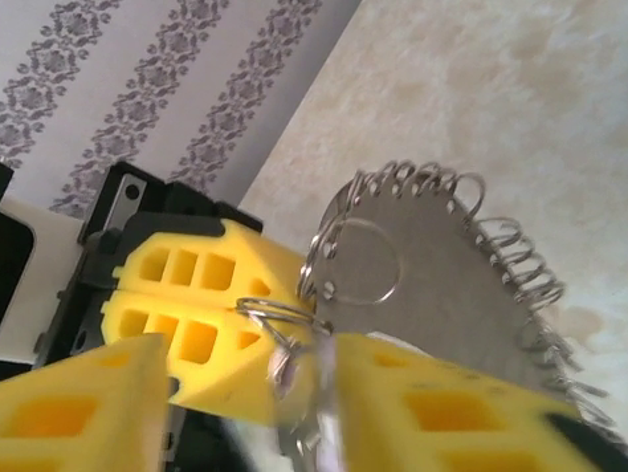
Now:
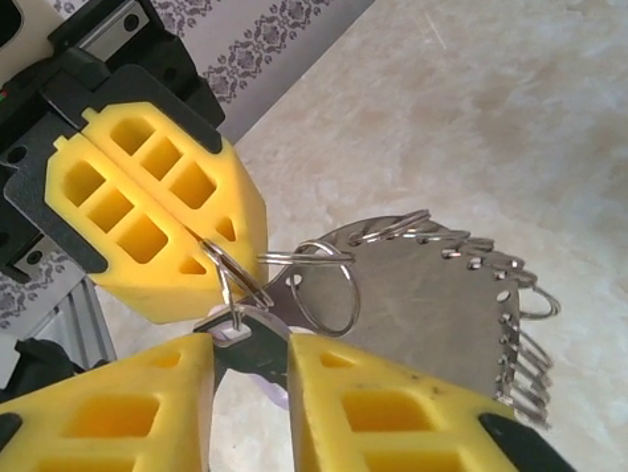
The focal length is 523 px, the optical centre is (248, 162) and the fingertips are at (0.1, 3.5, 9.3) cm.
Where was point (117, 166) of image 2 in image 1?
[153, 296]
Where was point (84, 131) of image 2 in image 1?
[119, 287]
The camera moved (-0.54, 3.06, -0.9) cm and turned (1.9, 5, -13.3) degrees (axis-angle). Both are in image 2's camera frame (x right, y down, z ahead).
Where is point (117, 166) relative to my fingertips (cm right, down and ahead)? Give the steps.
In image 1: (153, 296)
Lens distortion: small
With the camera's turn undone = (153, 296) rotated by (-1.9, -5, 13.3) degrees = (73, 286)
Disparity in y = 286 − 166 = 120 px
Pixels from centre = 286 − 162 = 124 px
Depth = (focal length × move down − pixels from centre × move ahead) ÷ disparity = (523 × 3.06 − 124 × (-0.9)) ÷ 120 = (1600.38 − (-111.6)) ÷ 120 = 1711.98 ÷ 120 = 14.3 cm
Right of the camera = (x − centre x) × depth ÷ focal length = (117 − 248) × 14.3 ÷ 523 = -3.6 cm
Down from the camera = (y − centre y) × depth ÷ focal length = (166 − 162) × 14.3 ÷ 523 = 0.1 cm
From the fingertips = (right, down, depth) − fingertips = (-3.6, 0.1, 14.3) − (0.1, 3.5, 9.3) = (-3.7, -3.4, 5.0) cm
Between the fingers? no
